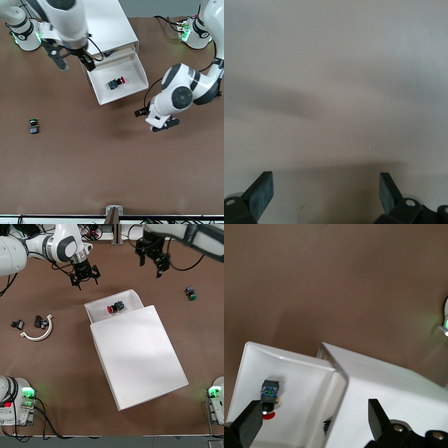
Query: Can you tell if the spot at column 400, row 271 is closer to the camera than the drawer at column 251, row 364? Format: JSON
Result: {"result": false}
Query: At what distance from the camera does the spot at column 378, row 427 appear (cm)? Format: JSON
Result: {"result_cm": 12.1}
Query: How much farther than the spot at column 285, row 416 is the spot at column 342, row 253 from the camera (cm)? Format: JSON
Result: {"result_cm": 12.1}
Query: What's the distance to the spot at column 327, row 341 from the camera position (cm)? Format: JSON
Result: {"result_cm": 57.9}
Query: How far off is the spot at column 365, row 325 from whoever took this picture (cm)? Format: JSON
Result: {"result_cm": 59.8}
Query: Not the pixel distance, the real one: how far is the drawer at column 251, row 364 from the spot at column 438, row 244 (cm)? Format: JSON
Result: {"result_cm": 65.6}
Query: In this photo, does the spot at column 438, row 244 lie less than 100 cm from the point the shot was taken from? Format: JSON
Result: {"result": true}
